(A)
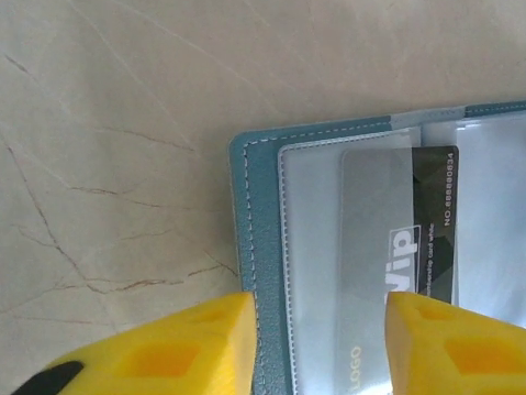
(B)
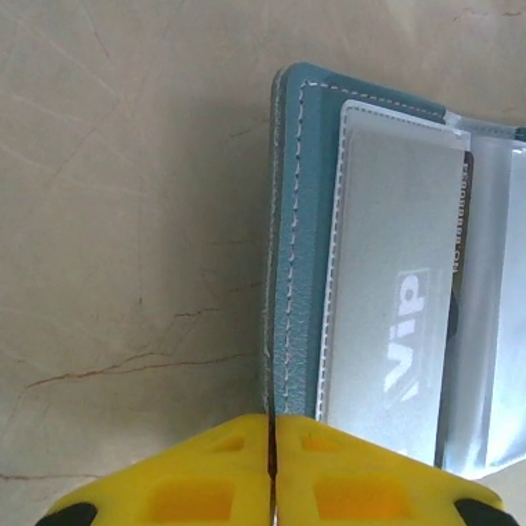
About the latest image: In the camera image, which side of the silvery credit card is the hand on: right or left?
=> left
